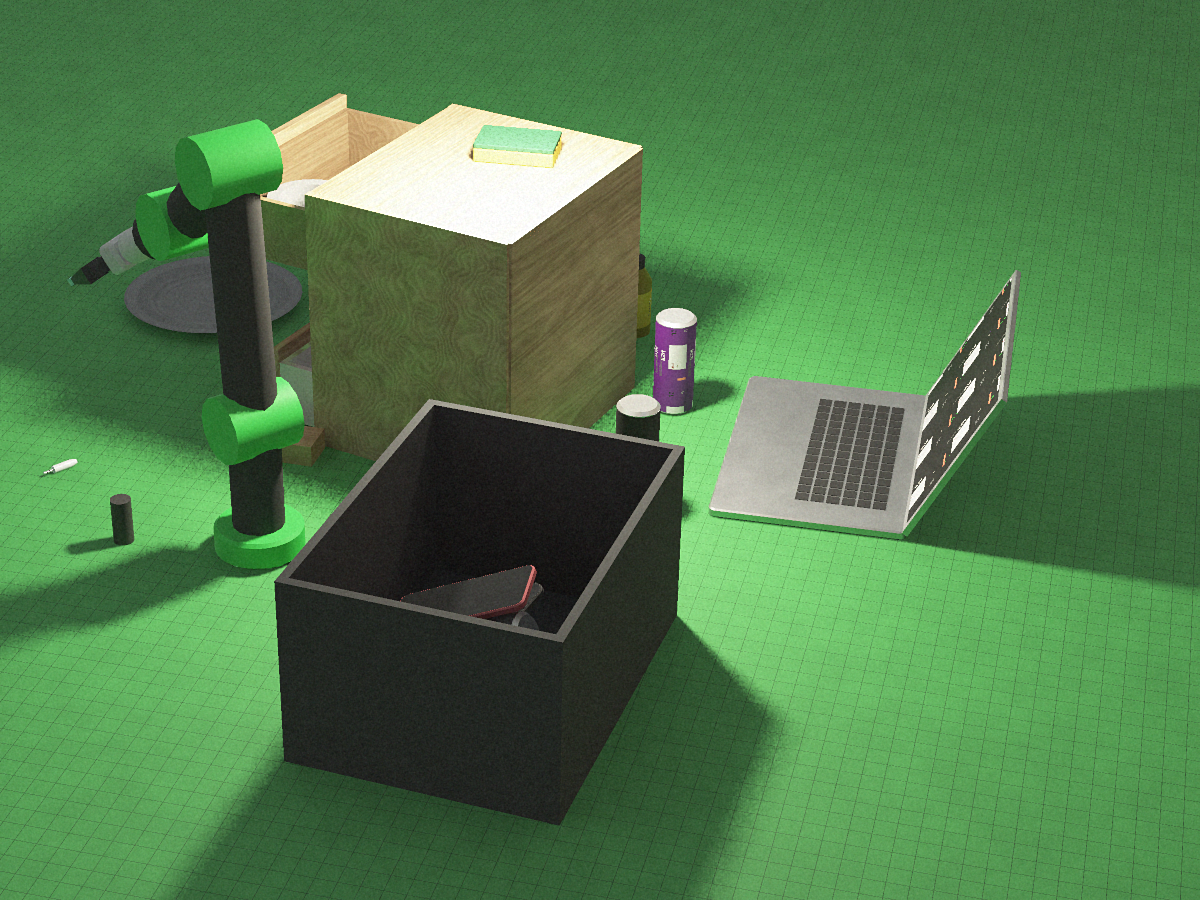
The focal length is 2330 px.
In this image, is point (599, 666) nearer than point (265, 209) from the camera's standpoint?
Yes

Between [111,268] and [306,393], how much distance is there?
29.7 centimetres

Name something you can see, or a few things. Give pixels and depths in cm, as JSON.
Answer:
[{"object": "sponge", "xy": [517, 146], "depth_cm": 287.9}, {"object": "can", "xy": [674, 360], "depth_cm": 300.9}]

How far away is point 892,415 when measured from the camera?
9.973 ft

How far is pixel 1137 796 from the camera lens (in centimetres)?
237.9

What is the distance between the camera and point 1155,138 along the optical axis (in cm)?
392.9

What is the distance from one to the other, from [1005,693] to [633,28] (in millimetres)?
2126

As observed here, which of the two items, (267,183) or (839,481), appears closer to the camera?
(267,183)

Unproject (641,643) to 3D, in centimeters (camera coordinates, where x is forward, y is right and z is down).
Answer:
(250.9, 4.5, 20.8)

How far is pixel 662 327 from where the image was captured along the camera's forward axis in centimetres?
299.3

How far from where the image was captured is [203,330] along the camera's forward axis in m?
3.202

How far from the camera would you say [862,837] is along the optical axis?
91.02 inches

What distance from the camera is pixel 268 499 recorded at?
268.8 cm

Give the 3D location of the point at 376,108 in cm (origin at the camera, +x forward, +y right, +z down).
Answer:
(396.4, -38.0, -58.0)

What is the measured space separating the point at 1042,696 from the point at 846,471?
0.486 meters

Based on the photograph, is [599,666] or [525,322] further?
[525,322]

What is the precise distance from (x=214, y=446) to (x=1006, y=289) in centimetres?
102.4

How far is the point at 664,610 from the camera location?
2.584 metres
